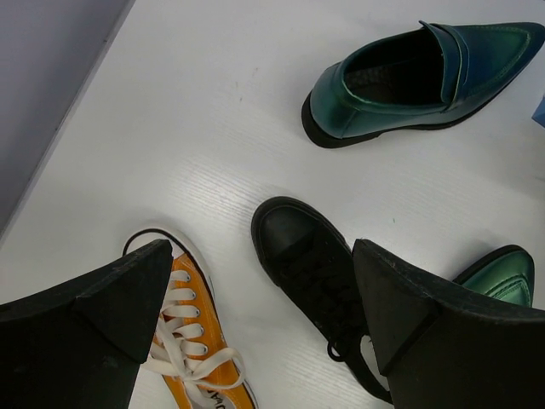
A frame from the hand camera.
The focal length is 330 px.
> If something struck the dark green leather-look loafer @ (x=424, y=78) on its left as seen in the photo, would the dark green leather-look loafer @ (x=424, y=78) move toward the middle or the edge of the frame?
the edge
> With the camera turned upside down around its lens axis, which side of the dark green leather-look loafer @ (x=424, y=78) would the orange sneaker @ (x=192, y=355) be on, right or left?
right
> To check whether a tray fits between them, you run a ruler from the orange sneaker @ (x=192, y=355) toward the black shoe @ (x=303, y=253). Which way in the picture does it point, left or right?
right
